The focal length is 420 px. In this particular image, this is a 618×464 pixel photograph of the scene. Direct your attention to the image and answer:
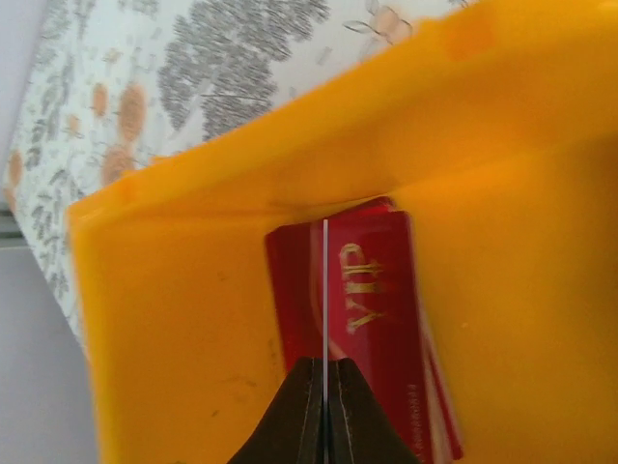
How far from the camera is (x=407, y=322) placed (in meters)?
0.12

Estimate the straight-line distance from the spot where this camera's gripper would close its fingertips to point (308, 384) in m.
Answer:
0.02

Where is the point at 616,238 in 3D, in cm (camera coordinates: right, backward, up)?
(8.2, -10.9, -0.2)

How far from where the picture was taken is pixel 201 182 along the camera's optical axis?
96mm

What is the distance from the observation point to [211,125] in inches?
8.08

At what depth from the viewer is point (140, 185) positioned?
10.7cm

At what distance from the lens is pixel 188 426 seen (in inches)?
5.11

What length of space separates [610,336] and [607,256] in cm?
2.2

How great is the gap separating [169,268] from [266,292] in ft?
0.13

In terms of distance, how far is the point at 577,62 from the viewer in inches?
2.48

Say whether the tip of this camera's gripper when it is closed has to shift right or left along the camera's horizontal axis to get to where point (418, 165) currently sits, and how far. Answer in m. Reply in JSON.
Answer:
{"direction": "right", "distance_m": 0.026}

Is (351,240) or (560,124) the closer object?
(560,124)

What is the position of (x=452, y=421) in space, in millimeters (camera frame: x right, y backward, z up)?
(46, -133, -61)

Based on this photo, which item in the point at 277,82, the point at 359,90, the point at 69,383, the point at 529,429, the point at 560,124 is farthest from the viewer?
the point at 69,383

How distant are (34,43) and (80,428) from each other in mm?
284

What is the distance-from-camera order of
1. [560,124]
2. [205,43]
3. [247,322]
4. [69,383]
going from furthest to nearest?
[69,383], [205,43], [247,322], [560,124]

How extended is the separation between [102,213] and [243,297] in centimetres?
5.5

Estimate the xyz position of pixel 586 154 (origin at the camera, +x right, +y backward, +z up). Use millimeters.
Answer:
(76, -112, 21)

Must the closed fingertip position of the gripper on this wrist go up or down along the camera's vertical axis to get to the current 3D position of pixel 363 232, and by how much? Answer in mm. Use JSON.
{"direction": "up", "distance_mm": 34}

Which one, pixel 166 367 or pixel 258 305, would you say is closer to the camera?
pixel 166 367

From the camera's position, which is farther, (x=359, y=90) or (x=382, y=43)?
(x=382, y=43)

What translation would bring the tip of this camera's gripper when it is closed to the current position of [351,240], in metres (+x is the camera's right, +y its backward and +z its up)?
(0.009, -0.037, 0.032)

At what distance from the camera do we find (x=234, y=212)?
0.444 feet

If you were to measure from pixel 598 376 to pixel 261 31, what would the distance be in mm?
178

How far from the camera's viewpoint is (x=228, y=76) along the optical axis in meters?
0.20

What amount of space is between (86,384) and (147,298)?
9.61 inches

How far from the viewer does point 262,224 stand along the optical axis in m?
0.15
